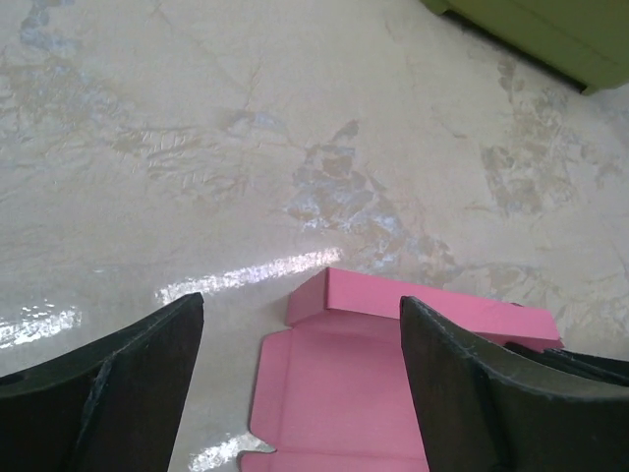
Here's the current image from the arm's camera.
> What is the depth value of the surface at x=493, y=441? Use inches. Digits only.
2.7
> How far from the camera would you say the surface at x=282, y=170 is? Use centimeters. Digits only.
30.5
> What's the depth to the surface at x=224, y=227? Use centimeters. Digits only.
27.4
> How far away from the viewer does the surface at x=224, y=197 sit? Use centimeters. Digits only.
28.0
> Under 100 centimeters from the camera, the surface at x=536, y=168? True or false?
True.
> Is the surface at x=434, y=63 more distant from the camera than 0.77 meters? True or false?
False.
